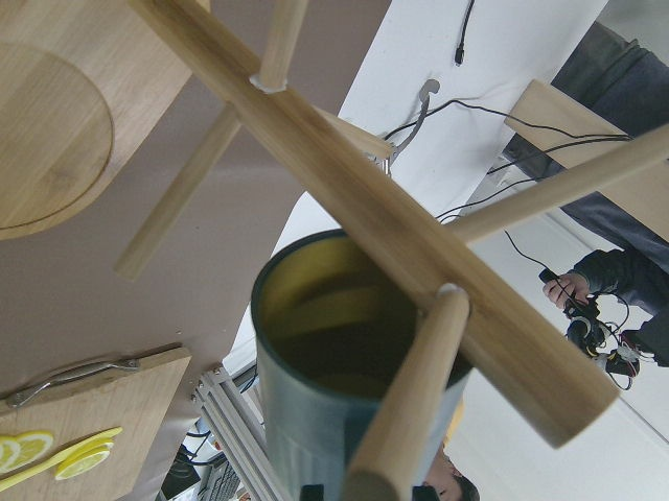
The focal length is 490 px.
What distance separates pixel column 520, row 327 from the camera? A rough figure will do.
Approx. 132 mm.

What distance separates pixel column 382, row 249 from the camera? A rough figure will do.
Approx. 151 mm.

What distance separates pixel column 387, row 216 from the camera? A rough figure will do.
Approx. 154 mm.

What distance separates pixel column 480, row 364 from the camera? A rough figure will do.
Approx. 133 mm.

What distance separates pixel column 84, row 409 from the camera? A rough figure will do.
Approx. 483 mm.

